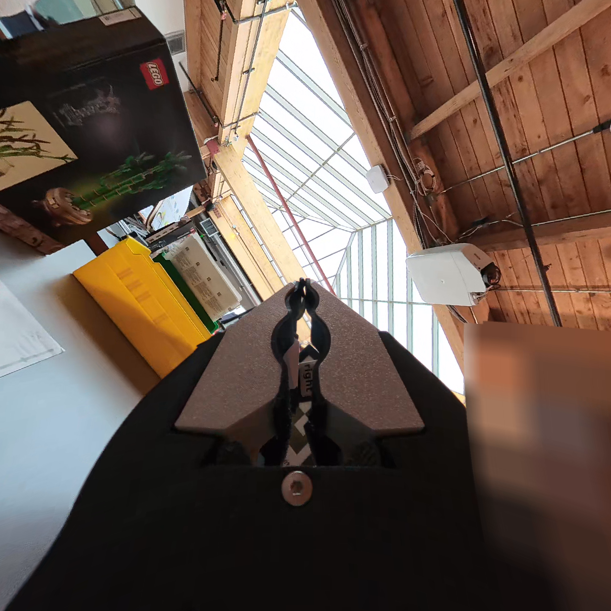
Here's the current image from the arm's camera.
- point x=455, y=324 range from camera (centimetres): 293
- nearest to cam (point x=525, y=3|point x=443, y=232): point x=525, y=3
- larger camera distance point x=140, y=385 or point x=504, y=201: point x=504, y=201
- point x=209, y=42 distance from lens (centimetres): 472
